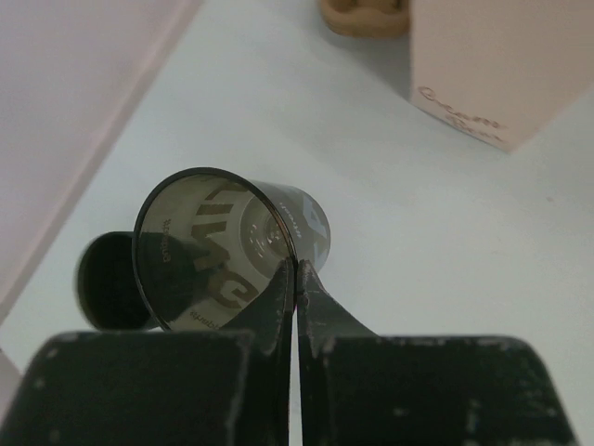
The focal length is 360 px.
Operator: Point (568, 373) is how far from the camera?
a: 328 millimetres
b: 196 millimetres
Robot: a: 328 millimetres
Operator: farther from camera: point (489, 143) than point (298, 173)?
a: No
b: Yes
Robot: a: No
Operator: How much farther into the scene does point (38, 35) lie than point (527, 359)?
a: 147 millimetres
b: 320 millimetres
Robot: b: 320 millimetres
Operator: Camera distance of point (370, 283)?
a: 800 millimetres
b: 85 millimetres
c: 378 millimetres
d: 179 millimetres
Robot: c: 378 millimetres
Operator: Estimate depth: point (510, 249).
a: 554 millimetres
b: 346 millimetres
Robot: b: 346 millimetres
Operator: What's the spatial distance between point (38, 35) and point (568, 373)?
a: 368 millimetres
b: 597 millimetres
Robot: b: 597 millimetres
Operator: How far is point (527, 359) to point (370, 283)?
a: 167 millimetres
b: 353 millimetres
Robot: b: 353 millimetres
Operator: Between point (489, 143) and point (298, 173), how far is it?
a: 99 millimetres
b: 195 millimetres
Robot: b: 195 millimetres
